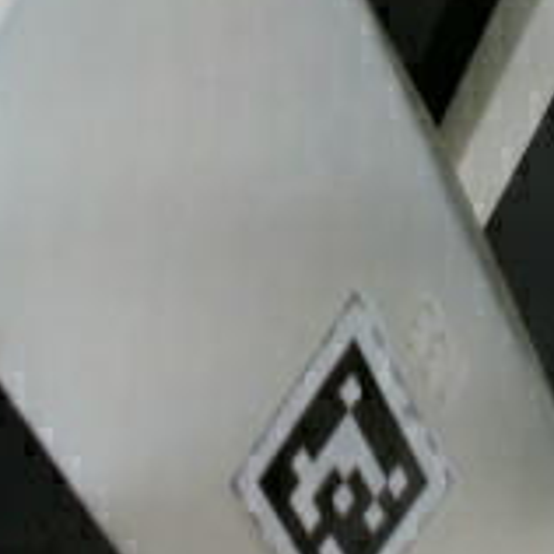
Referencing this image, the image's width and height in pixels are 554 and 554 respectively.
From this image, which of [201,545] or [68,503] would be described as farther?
[68,503]

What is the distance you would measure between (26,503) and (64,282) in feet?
0.74

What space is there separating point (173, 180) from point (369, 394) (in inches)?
1.33

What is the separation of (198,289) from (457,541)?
0.157 feet

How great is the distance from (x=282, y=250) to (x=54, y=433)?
3.5cm

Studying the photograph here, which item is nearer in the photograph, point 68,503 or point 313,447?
point 313,447

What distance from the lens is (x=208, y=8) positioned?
0.235ft

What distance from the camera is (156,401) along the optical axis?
81mm

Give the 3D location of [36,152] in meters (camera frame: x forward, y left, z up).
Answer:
(0.074, 0.031, 0.009)

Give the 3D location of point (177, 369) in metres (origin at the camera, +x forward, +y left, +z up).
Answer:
(0.080, 0.014, -0.007)

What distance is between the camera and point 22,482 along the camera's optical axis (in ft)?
0.90

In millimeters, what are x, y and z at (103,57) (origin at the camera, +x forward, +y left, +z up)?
(72, 22, 16)

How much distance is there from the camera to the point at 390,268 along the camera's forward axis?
0.262 ft

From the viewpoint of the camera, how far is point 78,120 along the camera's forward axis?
0.241 ft

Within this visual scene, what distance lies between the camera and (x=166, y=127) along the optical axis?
0.07m

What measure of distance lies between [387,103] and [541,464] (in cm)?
4.4

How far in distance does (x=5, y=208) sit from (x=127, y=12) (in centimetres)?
2.2

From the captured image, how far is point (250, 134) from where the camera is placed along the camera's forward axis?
0.07 m

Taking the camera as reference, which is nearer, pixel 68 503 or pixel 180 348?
pixel 180 348

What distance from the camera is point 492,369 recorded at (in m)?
0.09

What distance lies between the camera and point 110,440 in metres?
0.08
